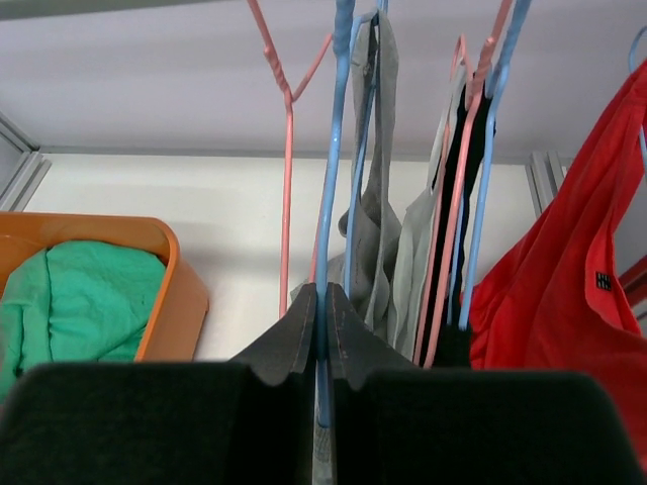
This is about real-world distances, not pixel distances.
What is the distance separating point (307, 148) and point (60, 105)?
1.643ft

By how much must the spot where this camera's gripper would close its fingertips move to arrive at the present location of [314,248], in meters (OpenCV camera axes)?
(-0.013, -0.017, 0.455)

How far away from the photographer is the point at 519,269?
504mm

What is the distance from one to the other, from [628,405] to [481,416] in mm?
314

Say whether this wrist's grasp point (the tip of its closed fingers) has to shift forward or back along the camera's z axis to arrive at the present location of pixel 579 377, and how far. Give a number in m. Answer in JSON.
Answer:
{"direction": "back", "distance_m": 0.116}

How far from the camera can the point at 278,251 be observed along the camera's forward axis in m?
0.672

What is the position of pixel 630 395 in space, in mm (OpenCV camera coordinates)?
(207, 100, 264)

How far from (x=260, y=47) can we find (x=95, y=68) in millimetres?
311

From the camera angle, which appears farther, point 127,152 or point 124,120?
point 127,152

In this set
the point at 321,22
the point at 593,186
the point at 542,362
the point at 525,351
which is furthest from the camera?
the point at 321,22

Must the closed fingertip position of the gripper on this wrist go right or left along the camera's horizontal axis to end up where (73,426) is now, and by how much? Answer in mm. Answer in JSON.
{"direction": "left", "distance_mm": 19}

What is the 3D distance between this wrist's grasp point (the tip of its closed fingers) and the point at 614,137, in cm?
33.2

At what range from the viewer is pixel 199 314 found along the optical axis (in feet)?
1.921

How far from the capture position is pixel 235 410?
0.116ft

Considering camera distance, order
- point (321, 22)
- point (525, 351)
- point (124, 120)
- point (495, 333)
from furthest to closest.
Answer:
point (124, 120) > point (321, 22) > point (495, 333) > point (525, 351)

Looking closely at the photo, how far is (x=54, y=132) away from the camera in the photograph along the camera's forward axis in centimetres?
85.0

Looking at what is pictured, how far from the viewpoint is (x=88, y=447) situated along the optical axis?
30mm

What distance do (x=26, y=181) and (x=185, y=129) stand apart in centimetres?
37.9

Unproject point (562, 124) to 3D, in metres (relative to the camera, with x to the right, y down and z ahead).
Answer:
(0.384, -0.198, 0.630)

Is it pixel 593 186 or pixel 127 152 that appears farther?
pixel 127 152

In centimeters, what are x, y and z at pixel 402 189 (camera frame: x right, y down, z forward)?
(13.9, -10.4, 70.1)

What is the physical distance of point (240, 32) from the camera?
581 mm

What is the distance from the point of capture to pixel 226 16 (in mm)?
562

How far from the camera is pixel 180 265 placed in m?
0.506

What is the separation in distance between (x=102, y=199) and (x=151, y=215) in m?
0.129

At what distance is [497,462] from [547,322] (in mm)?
453

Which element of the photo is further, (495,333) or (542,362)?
(495,333)
